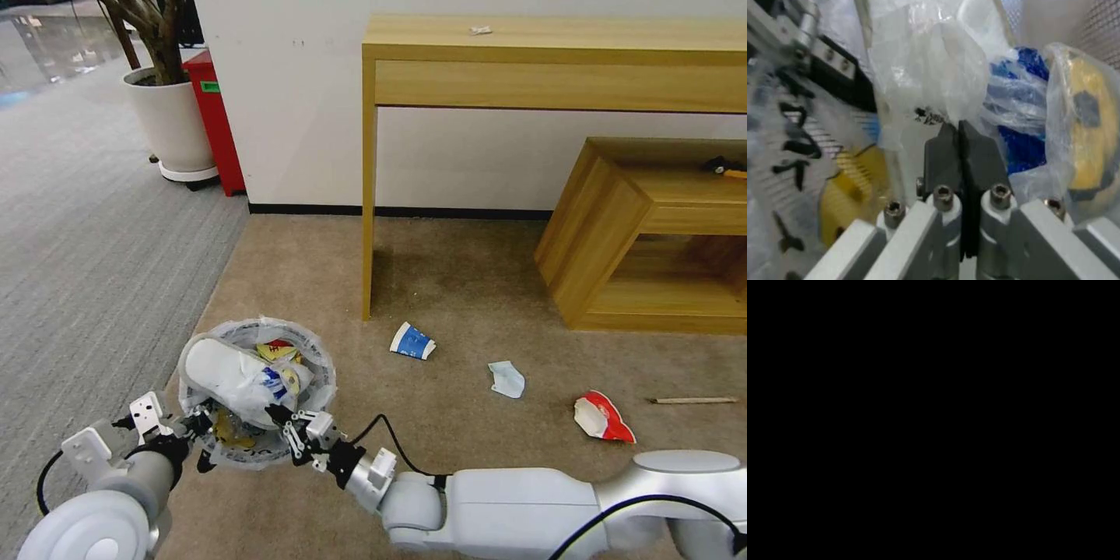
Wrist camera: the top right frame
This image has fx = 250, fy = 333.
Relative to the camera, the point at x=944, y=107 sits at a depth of 14.1 centimeters.
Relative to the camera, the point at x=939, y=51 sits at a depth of 14.2 centimeters.
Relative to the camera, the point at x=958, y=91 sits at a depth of 14.0 centimeters.
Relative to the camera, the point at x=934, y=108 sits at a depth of 14.3 centimeters.
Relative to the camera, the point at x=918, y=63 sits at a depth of 14.2 centimeters.
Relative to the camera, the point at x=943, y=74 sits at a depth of 14.0 centimeters.
